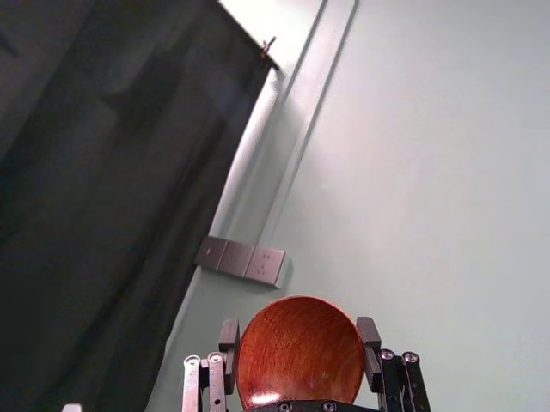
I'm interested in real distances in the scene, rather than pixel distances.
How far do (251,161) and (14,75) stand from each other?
611mm

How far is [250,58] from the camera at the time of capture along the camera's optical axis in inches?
43.76

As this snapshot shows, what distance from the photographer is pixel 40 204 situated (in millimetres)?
708

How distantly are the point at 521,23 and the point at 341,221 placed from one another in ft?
2.278

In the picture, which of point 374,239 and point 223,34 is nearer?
point 374,239

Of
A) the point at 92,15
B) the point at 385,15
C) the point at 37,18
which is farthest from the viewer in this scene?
the point at 385,15

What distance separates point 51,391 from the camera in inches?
28.60

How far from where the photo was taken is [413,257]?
73.0cm

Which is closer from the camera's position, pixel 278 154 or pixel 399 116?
pixel 399 116

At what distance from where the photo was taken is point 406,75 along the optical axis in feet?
3.122

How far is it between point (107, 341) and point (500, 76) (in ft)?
3.775

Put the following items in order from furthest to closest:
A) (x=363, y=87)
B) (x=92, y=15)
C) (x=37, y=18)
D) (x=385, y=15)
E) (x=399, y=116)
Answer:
(x=385, y=15), (x=363, y=87), (x=399, y=116), (x=92, y=15), (x=37, y=18)

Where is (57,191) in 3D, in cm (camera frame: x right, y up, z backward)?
(-47.0, 3.2, -72.7)

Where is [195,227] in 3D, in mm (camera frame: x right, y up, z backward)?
(-222, -60, -953)

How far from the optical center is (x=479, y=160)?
2.486 ft

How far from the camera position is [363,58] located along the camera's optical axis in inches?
41.57

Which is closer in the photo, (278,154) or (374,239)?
(374,239)

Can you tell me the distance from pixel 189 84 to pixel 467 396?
0.960m

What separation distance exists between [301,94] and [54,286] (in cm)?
86.3

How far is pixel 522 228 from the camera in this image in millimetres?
665

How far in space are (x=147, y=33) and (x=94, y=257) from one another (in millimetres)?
570

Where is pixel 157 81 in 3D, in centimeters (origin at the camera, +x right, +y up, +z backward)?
(-30.4, 32.6, -87.9)

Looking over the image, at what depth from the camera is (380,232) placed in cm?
78.5
